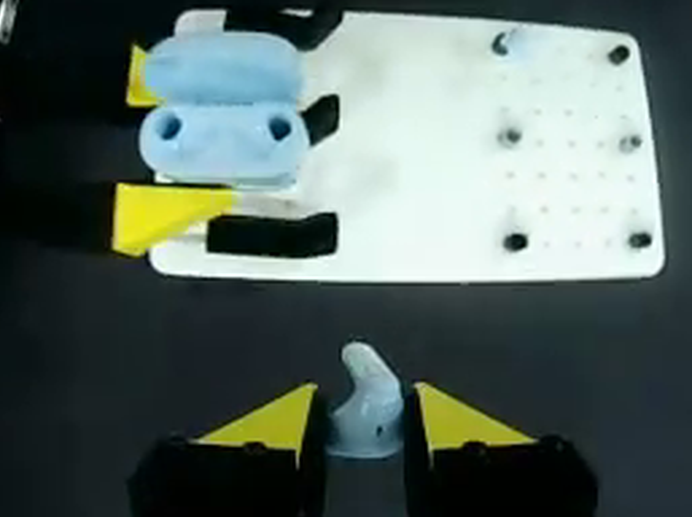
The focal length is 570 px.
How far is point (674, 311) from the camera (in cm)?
31.6
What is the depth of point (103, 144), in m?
0.309
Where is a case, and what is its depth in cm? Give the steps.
Pixel: (227, 109)
Endpoints: (222, 183), (229, 30)
Apparent size = sqrt((229 - 222)**2 + (183 - 30)**2) = 153 px
True size ~ 4.4 cm
Depth = focal length * true size / apparent size = 570 * 4.4 / 153 = 16.4 cm
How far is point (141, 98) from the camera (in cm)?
16.7
